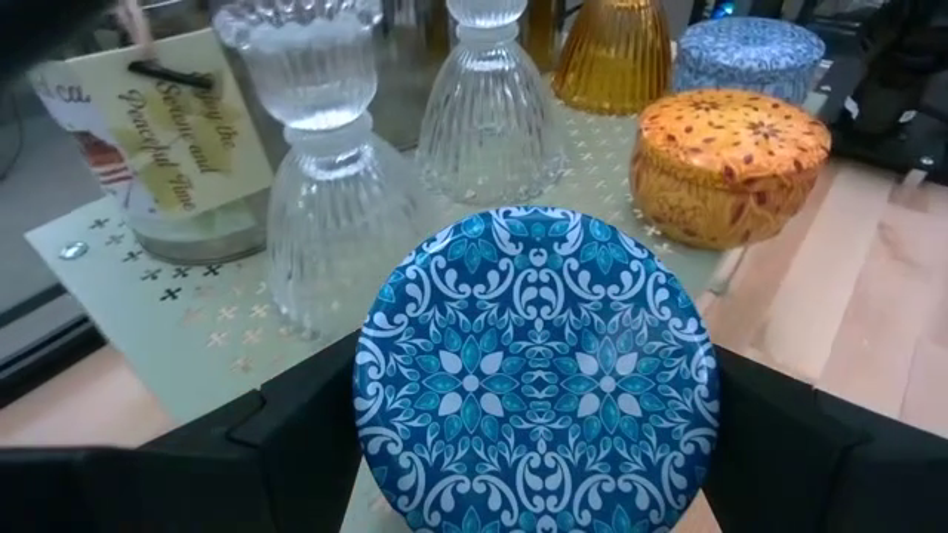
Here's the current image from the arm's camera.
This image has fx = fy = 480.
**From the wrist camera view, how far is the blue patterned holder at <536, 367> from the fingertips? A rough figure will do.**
0.03 metres

